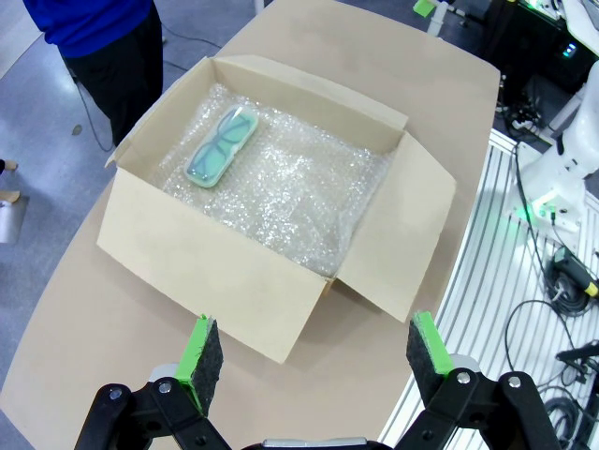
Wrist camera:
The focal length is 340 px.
I want to know how far pixel 399,171 is from the camera.
[A] 74.6 centimetres [B] 44.6 centimetres [C] 124.9 centimetres [D] 209.1 centimetres
[B] 44.6 centimetres
Looking at this photo, would you say pixel 428,201 is nearer to the camera than pixel 586,273?
[A] No [B] Yes
[B] Yes
What is the depth value of pixel 263,318?
[A] 41.4 centimetres [B] 25.3 centimetres
[A] 41.4 centimetres
Give the depth of pixel 129,383 relative to the camera.
[A] 25.7 centimetres [B] 42.8 centimetres
[B] 42.8 centimetres
Is pixel 513,115 or is pixel 456,32 the farther one from the camera?
[A] pixel 456,32 [B] pixel 513,115
[A] pixel 456,32
